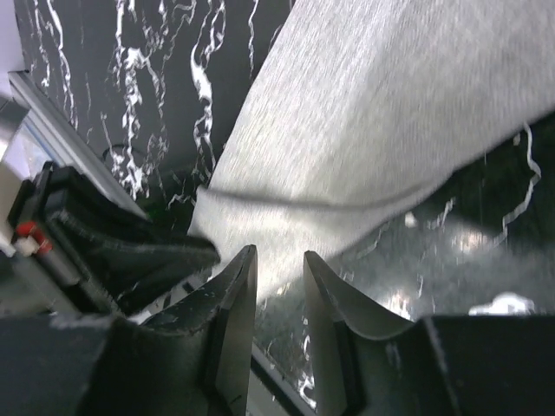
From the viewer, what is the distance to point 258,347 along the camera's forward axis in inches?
11.98

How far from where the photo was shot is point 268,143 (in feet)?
0.61

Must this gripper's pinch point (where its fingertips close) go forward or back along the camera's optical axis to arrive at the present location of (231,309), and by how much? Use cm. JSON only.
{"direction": "back", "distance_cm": 6.7}

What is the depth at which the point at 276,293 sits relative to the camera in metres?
0.26

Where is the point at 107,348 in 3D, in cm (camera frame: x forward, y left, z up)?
(3.2, 1.7, -1.3)

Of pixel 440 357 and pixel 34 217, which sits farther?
pixel 34 217

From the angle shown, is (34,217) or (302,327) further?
(302,327)

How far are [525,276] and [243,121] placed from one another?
15.6 cm

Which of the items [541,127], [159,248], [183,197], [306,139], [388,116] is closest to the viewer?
[541,127]

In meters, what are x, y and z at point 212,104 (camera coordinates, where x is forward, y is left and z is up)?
(0.225, 0.046, 0.071)

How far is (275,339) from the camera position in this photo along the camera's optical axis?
11.07 inches

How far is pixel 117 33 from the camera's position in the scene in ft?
0.88

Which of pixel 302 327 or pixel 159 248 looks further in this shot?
pixel 302 327

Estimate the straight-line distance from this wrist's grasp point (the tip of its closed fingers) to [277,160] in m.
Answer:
0.06

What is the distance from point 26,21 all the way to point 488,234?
493mm

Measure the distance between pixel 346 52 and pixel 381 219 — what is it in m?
0.08

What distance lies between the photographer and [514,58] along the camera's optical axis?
0.378 ft

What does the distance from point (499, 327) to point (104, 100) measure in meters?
0.37

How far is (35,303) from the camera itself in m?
0.20

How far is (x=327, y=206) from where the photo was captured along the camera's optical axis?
183mm

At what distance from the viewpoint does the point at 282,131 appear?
179mm

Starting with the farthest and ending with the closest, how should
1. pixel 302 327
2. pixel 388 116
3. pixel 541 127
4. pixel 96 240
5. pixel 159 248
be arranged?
pixel 302 327 → pixel 159 248 → pixel 96 240 → pixel 388 116 → pixel 541 127

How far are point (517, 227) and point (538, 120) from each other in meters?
0.04

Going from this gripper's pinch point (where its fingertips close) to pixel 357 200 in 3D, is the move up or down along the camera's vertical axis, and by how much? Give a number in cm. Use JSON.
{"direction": "up", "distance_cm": 2.5}

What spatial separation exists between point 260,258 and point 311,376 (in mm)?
116

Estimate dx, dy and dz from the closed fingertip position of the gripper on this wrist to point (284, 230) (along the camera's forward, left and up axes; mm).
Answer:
(53, -4, 8)

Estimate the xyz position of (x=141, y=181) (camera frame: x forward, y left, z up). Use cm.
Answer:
(33.5, 13.8, 3.0)
